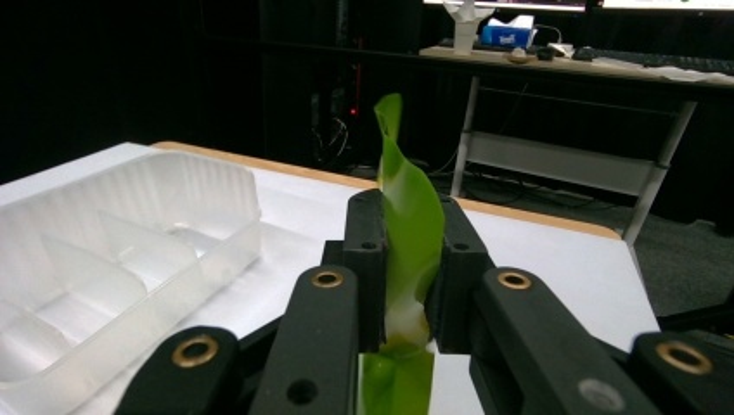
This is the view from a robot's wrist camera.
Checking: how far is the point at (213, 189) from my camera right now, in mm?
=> Around 399 mm.
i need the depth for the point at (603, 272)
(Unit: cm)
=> Around 38.8 cm.
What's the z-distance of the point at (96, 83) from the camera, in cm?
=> The depth is 113.7 cm.
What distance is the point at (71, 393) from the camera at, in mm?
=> Around 236 mm.
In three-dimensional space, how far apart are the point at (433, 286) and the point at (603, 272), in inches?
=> They're about 15.1 in apart.
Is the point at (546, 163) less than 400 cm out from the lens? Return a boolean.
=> true
